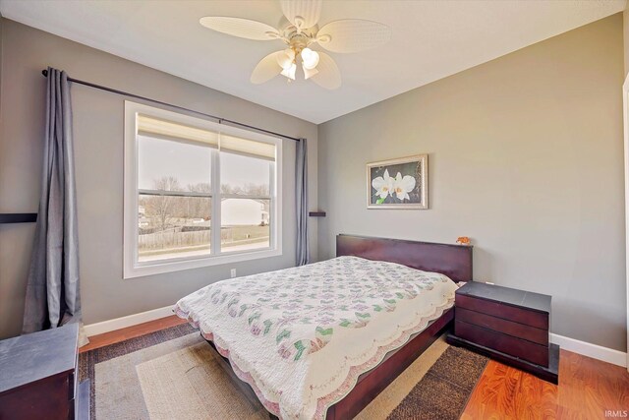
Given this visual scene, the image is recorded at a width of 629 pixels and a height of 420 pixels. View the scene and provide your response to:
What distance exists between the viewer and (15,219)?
6.80 ft

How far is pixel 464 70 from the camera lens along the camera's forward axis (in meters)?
2.84

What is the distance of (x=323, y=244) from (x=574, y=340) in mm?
3152

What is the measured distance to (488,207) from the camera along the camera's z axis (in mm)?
2676

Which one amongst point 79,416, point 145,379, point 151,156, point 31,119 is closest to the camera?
point 79,416

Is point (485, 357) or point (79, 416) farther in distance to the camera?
point (485, 357)

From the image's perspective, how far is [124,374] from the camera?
1.90 meters

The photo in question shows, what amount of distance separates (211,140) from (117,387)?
2.66 m

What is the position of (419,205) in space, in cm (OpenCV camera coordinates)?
(132, -6, 320)

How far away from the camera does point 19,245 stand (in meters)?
2.16

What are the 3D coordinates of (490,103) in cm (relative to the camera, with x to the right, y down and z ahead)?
(186, -112, 268)

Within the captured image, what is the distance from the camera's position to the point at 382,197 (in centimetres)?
359

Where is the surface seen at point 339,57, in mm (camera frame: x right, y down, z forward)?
(257, -1561, 2607)

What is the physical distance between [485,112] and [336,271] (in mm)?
2356

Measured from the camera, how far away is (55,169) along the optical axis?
222 centimetres

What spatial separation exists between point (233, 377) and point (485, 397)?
5.65ft

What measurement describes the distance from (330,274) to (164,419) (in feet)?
5.73

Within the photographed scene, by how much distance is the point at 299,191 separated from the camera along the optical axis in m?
4.18

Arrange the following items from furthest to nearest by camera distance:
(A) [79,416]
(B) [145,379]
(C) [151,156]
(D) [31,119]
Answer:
(C) [151,156], (D) [31,119], (B) [145,379], (A) [79,416]

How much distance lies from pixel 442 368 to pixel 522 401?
18.9 inches

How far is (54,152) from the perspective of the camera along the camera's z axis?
2.22 metres

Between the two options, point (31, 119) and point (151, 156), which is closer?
point (31, 119)

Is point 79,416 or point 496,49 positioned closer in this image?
point 79,416
